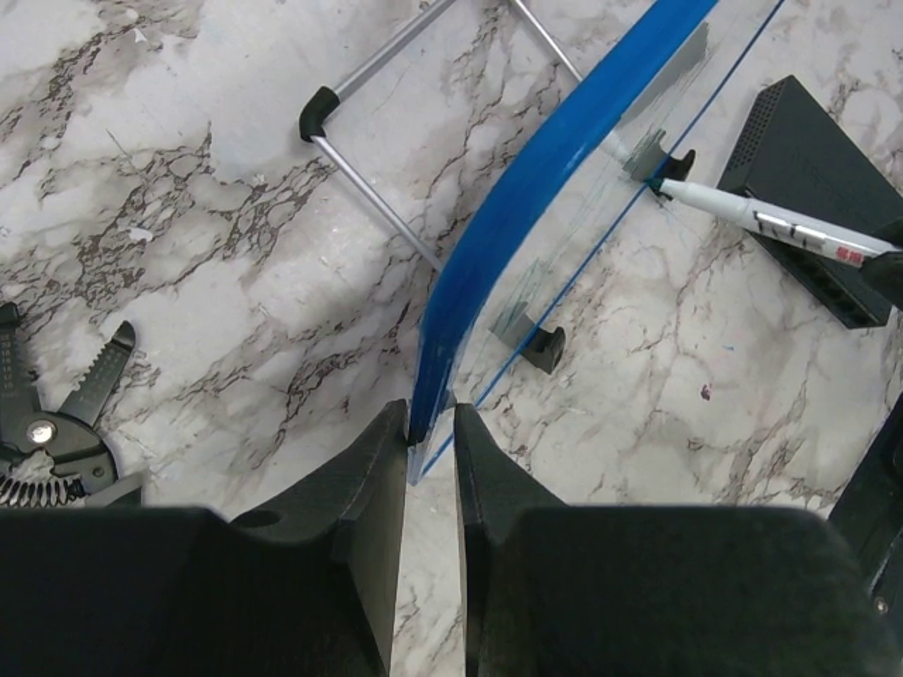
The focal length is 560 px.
**Question:** Which way along the left-right axis of the frame is the hand from the marker at (816, 236)?
**Answer:** Left

**Question:** which way should the gripper go, right or left, to give the black box at (795, 161) more room?
**Answer:** Left

**Question:** The black box at (795, 161) is fixed. To meet it, should the marker at (816, 236) go farther from the camera or closer to the camera? Reply with one of those two words.
**Answer:** Farther

